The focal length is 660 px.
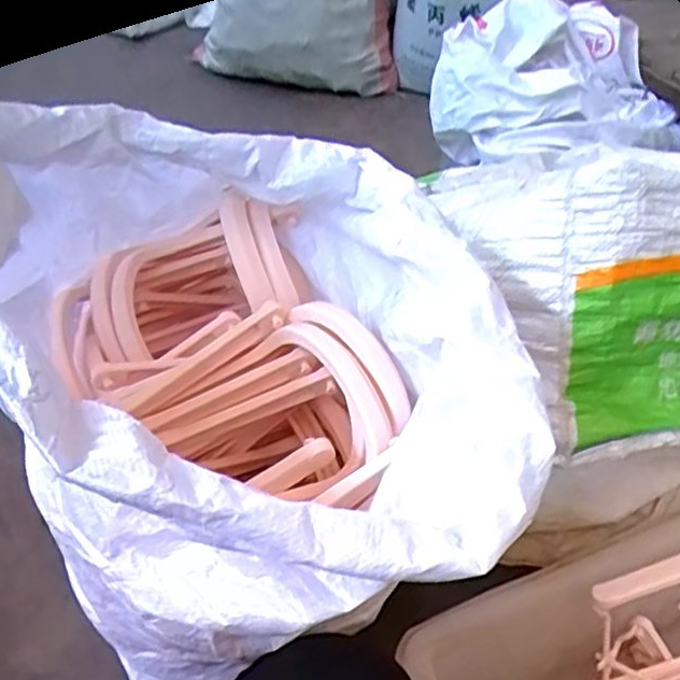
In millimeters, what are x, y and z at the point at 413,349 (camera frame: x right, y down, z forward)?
(52, 6, 470)

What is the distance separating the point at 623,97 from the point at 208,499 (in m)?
1.009

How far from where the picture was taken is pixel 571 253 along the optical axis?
0.552m

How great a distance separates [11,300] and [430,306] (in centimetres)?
30.2

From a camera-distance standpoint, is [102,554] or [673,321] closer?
[102,554]

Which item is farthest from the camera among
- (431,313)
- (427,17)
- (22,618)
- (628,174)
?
(427,17)

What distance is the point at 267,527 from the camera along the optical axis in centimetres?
30.3

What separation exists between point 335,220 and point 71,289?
0.260m

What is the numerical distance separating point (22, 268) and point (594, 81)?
3.022 ft

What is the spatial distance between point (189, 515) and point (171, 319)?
451mm

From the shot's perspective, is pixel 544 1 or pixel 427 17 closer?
pixel 544 1

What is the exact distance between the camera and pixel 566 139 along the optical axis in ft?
3.320

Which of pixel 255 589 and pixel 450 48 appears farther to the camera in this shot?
pixel 450 48

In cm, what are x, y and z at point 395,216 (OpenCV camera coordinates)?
(4.1, -9.2, 49.1)

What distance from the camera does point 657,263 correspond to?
54.6 centimetres

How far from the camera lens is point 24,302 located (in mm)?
503

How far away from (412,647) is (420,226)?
1.251 feet

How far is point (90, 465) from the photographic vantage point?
303 millimetres

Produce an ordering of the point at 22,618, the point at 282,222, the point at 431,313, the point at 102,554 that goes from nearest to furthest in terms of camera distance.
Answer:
the point at 102,554 → the point at 431,313 → the point at 282,222 → the point at 22,618

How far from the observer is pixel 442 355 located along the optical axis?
1.376 feet

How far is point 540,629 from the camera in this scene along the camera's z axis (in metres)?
0.667

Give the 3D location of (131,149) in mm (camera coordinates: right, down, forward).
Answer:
(-156, -143, 496)

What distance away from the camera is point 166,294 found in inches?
27.19
